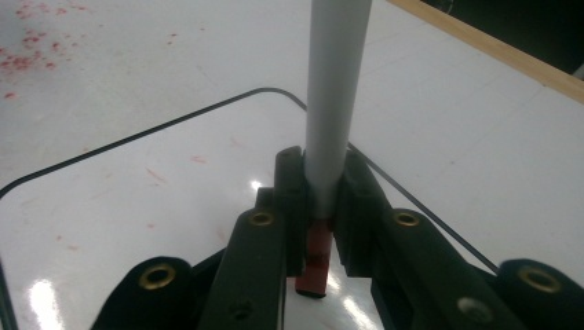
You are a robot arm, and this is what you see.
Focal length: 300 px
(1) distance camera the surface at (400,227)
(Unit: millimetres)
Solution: 68
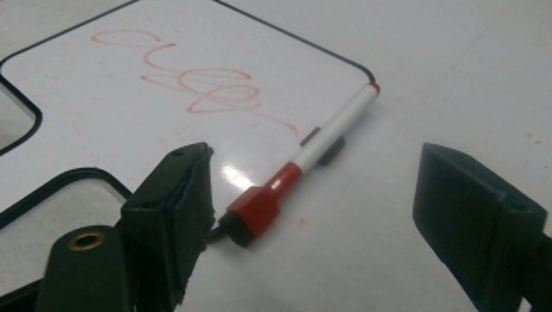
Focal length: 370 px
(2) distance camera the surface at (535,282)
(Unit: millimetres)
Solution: 67
